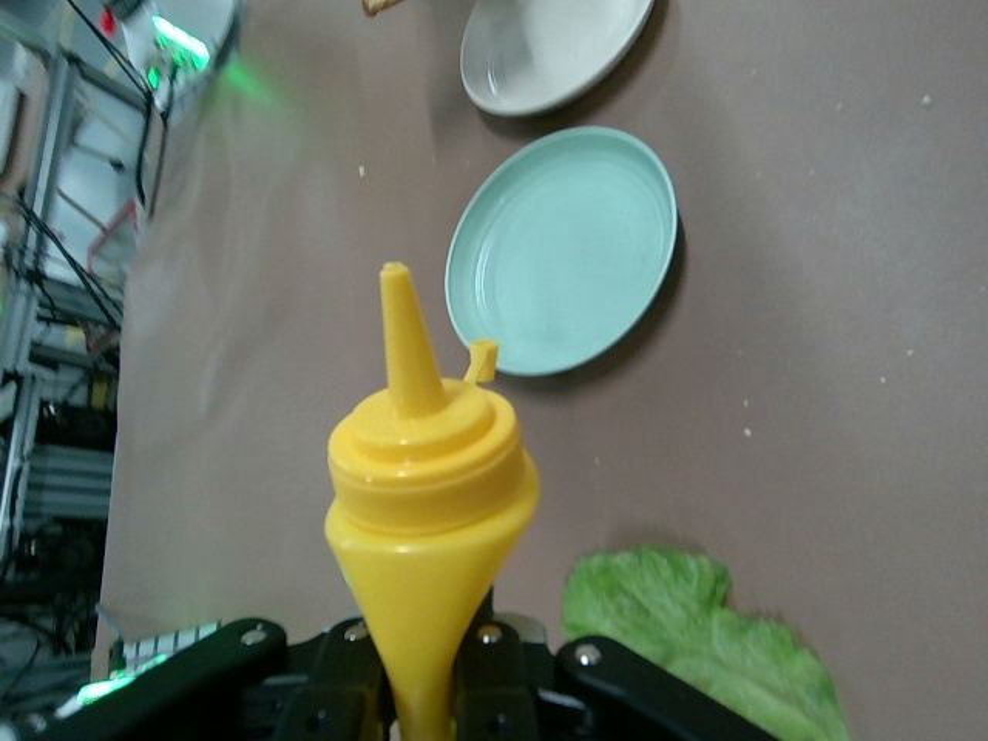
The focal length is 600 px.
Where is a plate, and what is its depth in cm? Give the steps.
Position in the image: (561, 250)
Edges: (468, 343), (655, 156)
Span in pixels = sqrt((655 - 468)**2 + (343 - 156)**2) = 264 px
True span ~ 19.6 cm
Depth = focal length * true span / span in pixels = 600 * 19.6 / 264 = 44.5 cm
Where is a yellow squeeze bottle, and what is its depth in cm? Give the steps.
Position in the image: (434, 474)
Edges: (332, 480), (518, 538)
Span in pixels = sqrt((518 - 332)**2 + (538 - 480)**2) = 195 px
True span ~ 3.7 cm
Depth = focal length * true span / span in pixels = 600 * 3.7 / 195 = 11.4 cm
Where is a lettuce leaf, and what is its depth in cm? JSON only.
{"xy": [653, 601], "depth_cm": 35.1}
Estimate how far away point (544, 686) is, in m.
0.108
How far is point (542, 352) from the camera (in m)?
0.452
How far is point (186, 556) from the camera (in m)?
0.665
